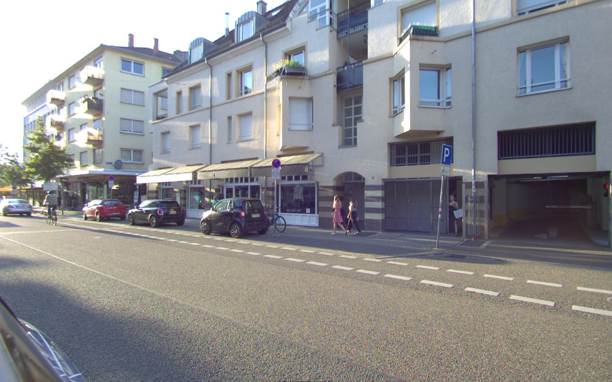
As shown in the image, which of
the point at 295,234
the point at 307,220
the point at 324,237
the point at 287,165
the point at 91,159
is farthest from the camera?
the point at 91,159

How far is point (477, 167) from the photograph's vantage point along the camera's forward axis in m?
11.4

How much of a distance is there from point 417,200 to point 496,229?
3437 millimetres

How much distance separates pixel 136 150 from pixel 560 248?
35.6m

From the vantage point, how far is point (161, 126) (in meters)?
25.3

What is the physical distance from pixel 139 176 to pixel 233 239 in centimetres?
2006

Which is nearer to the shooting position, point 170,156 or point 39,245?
point 39,245

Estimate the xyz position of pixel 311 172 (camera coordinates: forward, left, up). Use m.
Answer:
(16.39, -0.51, 0.89)

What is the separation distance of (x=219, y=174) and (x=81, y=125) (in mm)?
27924

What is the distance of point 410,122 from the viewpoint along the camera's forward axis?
12000 mm

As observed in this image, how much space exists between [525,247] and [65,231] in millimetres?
17704

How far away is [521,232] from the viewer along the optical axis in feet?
44.1

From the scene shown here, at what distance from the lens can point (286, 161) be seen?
16.1 metres

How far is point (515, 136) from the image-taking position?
1213 cm

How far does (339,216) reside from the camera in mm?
12986

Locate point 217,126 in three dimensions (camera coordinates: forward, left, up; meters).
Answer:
(20.82, 5.51, 4.07)

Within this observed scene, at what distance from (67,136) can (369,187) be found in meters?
41.0

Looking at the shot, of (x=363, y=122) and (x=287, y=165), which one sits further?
(x=287, y=165)

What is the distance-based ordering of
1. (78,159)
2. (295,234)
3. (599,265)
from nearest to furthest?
1. (599,265)
2. (295,234)
3. (78,159)

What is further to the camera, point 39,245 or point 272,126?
point 272,126

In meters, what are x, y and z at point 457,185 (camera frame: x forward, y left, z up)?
(14.50, -7.11, 0.22)

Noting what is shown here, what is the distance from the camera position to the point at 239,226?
12.3 metres

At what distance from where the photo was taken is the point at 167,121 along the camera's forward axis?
24.7 meters
